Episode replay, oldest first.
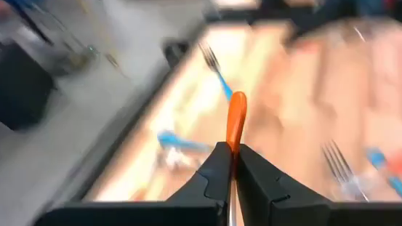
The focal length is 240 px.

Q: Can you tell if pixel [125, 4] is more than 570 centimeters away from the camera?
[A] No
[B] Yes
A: A
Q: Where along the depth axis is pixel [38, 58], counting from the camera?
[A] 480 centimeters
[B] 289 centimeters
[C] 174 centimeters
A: B
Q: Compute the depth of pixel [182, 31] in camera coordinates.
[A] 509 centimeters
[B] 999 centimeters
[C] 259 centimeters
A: C
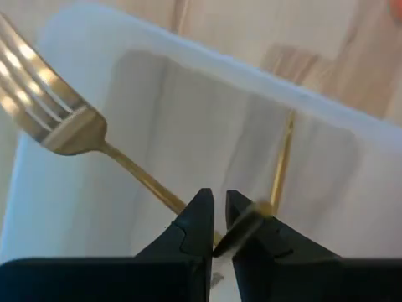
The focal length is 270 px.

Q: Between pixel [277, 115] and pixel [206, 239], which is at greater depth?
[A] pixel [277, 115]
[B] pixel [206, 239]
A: A
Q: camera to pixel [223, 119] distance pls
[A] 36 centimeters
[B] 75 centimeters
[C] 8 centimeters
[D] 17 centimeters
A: D
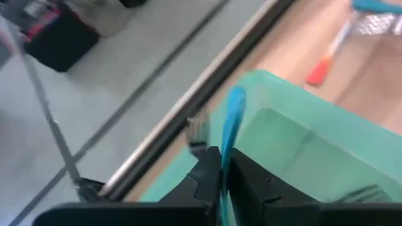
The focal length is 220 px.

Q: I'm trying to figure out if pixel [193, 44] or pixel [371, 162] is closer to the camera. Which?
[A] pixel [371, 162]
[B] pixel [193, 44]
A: A
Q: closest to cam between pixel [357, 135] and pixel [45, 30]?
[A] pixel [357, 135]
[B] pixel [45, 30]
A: A
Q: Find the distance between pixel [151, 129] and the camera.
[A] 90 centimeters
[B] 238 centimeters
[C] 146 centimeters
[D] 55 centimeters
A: C
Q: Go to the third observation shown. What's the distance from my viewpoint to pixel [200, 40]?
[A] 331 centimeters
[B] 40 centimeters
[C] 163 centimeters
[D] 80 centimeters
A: C
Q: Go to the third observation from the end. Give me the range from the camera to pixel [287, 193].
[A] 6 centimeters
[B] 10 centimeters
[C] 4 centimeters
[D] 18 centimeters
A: A
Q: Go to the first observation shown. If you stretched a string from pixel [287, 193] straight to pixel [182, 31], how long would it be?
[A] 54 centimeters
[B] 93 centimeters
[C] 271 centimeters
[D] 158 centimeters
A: C
